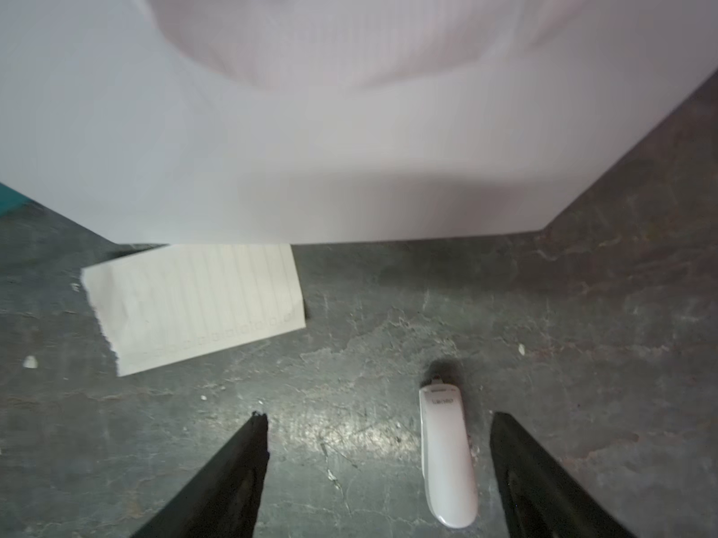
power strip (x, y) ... No power strip in view.
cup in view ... NO.
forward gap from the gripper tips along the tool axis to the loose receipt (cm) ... 10.2
